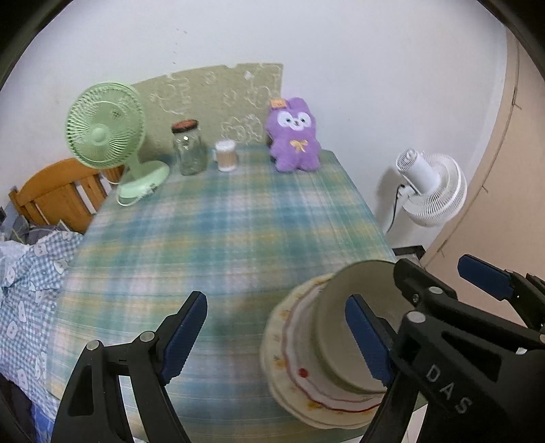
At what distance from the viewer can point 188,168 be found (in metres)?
0.50

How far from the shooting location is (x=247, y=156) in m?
0.59

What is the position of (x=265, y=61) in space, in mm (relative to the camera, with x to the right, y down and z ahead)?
(-25, -483, 422)

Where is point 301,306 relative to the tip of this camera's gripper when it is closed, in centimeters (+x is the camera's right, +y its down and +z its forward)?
(3.2, 5.0, 11.5)

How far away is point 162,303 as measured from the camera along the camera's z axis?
286 mm

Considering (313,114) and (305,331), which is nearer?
(305,331)

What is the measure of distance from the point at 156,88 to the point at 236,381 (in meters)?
0.71

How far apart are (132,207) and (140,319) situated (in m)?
0.31

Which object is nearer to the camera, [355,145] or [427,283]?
[427,283]

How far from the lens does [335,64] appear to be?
0.43 meters

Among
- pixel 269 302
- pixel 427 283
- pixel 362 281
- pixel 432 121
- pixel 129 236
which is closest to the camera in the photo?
pixel 427 283

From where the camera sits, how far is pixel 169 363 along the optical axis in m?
0.06

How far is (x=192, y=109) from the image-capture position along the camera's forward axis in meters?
0.50

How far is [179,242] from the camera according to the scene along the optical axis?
368 mm

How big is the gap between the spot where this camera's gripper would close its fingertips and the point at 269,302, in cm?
18.0

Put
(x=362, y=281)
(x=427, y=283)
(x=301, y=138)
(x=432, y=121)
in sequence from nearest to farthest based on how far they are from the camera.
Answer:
(x=427, y=283) → (x=362, y=281) → (x=301, y=138) → (x=432, y=121)

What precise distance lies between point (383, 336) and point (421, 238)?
1424mm

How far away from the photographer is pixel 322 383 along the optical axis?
181 mm

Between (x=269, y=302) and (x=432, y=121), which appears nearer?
(x=269, y=302)

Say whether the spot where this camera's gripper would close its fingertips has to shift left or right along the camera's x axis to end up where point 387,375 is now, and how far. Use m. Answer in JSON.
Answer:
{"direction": "right", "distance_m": 0.042}

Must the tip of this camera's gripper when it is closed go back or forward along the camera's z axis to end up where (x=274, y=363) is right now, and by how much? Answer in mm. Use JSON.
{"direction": "forward", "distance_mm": 73}

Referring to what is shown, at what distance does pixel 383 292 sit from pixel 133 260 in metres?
0.41

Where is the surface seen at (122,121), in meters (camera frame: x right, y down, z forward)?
(-0.313, -0.237, 0.293)

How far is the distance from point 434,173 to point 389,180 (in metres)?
0.25

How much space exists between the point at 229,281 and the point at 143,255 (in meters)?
0.19

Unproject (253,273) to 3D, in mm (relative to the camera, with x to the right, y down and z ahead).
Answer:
(-35, 57, 333)

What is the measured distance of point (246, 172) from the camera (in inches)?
20.81
